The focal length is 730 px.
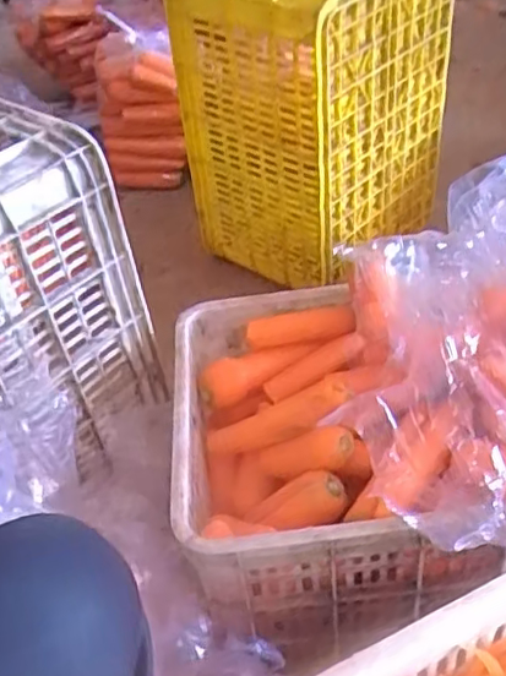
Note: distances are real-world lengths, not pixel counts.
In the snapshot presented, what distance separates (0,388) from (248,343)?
1.006ft

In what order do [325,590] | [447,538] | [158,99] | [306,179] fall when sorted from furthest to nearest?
1. [158,99]
2. [306,179]
3. [325,590]
4. [447,538]

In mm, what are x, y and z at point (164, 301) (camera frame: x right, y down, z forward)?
(-174, -71, 1452)

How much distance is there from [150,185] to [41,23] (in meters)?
0.49

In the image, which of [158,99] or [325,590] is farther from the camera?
[158,99]

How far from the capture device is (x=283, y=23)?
40.35 inches

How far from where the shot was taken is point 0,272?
70.6 cm

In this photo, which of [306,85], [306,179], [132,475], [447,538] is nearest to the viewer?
[447,538]

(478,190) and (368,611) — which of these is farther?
(478,190)

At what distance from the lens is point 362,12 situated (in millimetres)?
991

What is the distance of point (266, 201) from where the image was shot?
1.24 meters

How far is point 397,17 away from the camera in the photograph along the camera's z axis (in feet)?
3.50

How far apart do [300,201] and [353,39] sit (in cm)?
26.0

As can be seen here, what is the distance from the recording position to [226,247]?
1.37m

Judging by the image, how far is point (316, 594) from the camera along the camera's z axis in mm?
691

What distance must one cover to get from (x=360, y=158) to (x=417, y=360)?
0.53 m

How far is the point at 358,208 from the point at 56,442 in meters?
0.67

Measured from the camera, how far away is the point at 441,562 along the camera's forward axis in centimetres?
68.1

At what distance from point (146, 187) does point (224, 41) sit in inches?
22.84

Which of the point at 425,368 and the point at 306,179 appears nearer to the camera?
the point at 425,368

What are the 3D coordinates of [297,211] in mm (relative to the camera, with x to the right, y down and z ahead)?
(72, -207, 1203)

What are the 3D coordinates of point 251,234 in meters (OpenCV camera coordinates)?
(-0.002, -0.184, 1.315)

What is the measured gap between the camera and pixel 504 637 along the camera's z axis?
0.56 m
